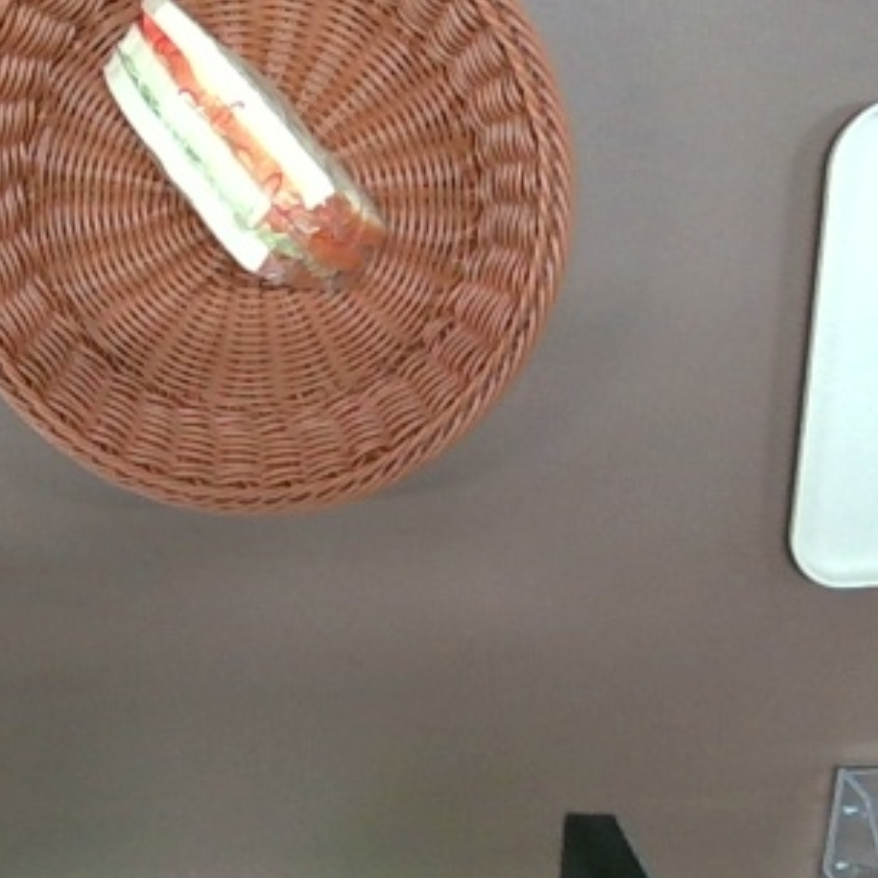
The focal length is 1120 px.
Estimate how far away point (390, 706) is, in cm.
65.6
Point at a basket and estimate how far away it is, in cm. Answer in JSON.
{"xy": [35, 326], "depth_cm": 54.5}
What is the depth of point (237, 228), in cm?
44.0
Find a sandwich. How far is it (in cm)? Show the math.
Location: (234, 139)
Edge pixels: (128, 35), (340, 274)
Apparent span = √((340 - 128)² + (274 - 35)²) = 319 px
True span ≈ 13.9 cm
Distance = focal length · true span / apparent span = 1120 · 13.9 / 319 = 48.8 cm
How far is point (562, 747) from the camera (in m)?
0.670
